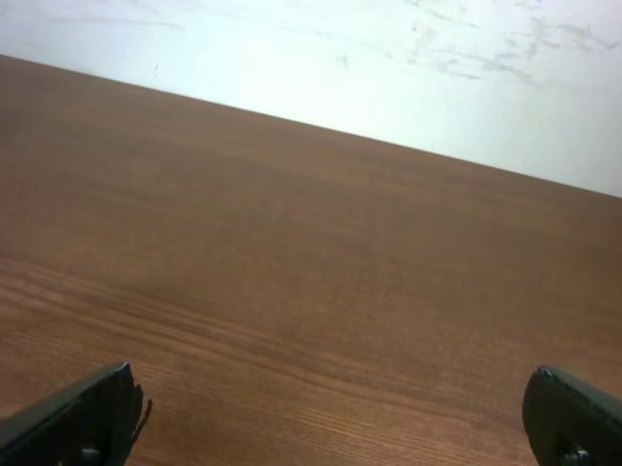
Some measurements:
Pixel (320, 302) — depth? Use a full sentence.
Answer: As far as I can tell, pixel (320, 302) is 0.337 metres from the camera.
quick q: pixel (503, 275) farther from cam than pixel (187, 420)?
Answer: Yep
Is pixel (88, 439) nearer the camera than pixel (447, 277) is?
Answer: Yep
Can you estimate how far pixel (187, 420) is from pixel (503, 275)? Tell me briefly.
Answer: The straight-line distance between pixel (503, 275) and pixel (187, 420) is 0.305 metres.
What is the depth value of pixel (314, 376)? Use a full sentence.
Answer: From where the picture was taken, pixel (314, 376) is about 0.281 metres away.
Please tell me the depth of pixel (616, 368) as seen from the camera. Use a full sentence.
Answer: Relative to the camera, pixel (616, 368) sits at a depth of 0.321 metres.
